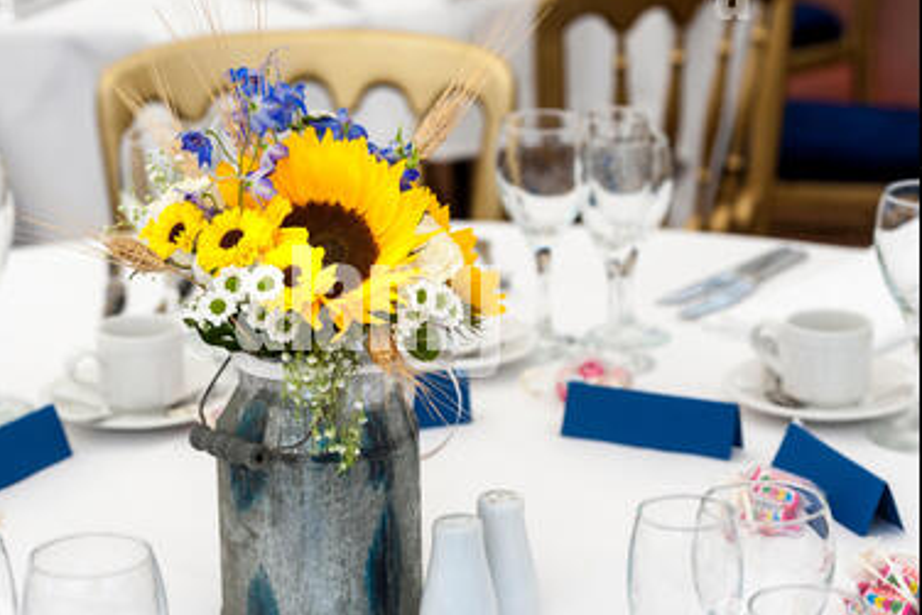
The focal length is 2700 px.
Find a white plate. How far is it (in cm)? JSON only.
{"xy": [869, 407], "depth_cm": 179.4}
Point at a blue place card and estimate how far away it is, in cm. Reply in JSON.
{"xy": [653, 420], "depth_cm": 175.7}
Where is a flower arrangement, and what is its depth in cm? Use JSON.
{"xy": [307, 246], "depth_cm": 140.7}
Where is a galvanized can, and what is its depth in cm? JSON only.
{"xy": [320, 520], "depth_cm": 148.2}
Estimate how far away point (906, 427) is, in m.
1.783
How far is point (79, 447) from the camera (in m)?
1.794
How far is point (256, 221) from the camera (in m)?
1.417
